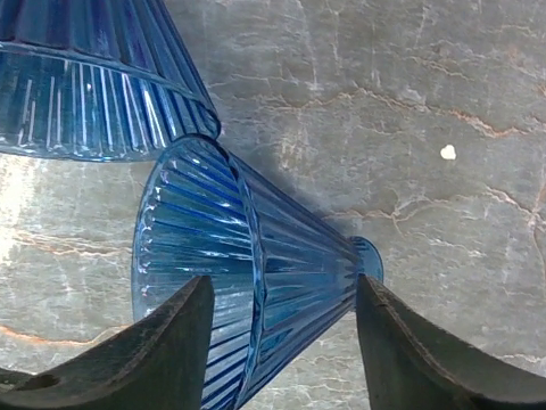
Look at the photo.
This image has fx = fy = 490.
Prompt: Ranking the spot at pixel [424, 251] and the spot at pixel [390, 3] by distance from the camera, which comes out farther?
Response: The spot at pixel [424, 251]

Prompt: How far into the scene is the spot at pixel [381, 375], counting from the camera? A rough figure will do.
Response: 10 cm

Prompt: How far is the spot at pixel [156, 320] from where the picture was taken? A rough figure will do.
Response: 11 cm

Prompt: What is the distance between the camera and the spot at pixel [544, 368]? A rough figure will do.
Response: 25 cm

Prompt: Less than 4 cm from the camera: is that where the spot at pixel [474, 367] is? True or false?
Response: False

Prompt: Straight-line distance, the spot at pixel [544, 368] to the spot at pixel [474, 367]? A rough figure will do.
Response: 21 cm

